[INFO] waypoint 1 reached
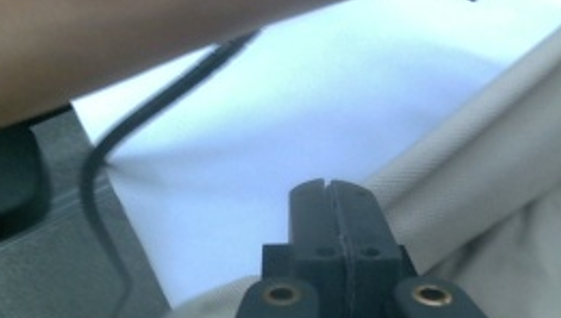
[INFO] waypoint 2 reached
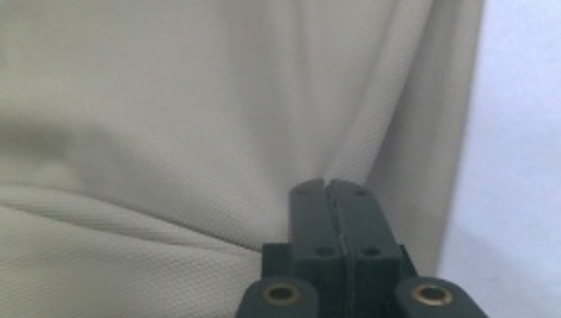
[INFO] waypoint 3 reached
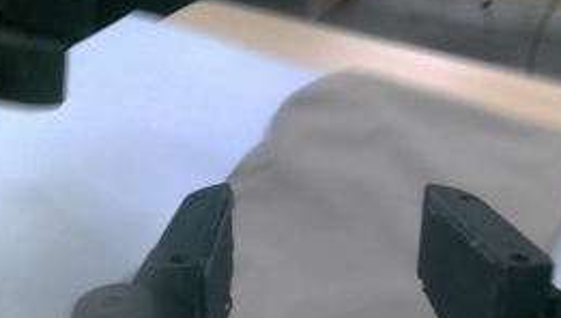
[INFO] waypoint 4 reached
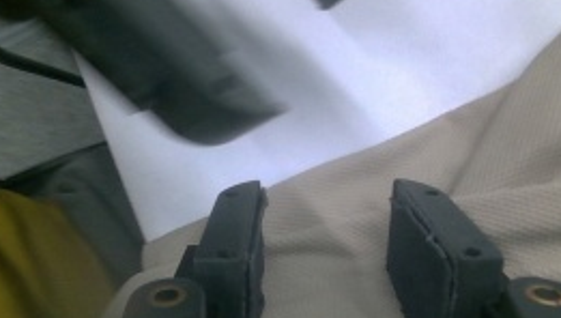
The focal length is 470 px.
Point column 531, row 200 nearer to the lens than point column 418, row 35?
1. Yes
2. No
1.
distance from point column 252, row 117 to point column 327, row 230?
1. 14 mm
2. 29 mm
2.
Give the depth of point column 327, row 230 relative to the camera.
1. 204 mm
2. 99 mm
2.
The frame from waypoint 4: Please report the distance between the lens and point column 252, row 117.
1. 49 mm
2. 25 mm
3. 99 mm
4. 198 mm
3.
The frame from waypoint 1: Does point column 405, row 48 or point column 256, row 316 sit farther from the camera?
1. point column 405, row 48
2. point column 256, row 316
1.
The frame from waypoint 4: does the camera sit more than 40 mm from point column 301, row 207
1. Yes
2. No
1.
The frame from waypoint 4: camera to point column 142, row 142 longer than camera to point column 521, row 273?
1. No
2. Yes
2.
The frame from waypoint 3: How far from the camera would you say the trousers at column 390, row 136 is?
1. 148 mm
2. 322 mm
2.
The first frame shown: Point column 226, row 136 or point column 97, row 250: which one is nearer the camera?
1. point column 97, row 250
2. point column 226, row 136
2.
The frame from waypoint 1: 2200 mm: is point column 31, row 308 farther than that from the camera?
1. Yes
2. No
2.
